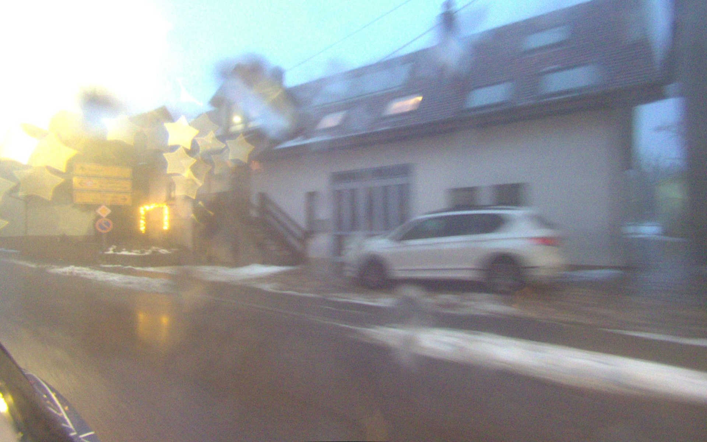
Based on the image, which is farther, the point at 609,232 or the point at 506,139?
the point at 506,139

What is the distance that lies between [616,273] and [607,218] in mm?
1177

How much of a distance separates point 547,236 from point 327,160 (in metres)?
7.45

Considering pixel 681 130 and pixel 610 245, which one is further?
pixel 681 130

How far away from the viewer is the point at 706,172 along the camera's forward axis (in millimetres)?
9905

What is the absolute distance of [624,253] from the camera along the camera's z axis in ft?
26.0

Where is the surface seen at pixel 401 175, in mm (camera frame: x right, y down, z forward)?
(1592, -1258, 10842)

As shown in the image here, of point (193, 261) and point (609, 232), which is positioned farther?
point (193, 261)

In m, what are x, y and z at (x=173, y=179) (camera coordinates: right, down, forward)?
(-7.96, -1.78, 16.77)

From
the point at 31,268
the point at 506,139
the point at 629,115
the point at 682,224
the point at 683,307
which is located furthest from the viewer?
the point at 31,268

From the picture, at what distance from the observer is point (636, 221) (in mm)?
7950

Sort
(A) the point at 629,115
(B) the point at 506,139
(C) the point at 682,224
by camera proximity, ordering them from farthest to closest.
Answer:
1. (C) the point at 682,224
2. (B) the point at 506,139
3. (A) the point at 629,115

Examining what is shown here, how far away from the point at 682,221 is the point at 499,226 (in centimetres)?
1088

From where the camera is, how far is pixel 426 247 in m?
7.61

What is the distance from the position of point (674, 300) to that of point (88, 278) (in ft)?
48.2

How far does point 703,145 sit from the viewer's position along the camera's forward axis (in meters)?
10.1

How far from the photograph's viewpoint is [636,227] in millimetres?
7928

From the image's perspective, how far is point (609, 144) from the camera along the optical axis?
26.7ft

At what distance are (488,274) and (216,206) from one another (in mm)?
9430

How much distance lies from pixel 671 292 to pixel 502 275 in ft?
8.82

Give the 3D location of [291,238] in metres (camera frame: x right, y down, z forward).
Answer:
(-2.00, 0.65, 12.89)

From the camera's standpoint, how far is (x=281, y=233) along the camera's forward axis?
13.3 m

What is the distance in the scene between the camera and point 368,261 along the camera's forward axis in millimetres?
8280
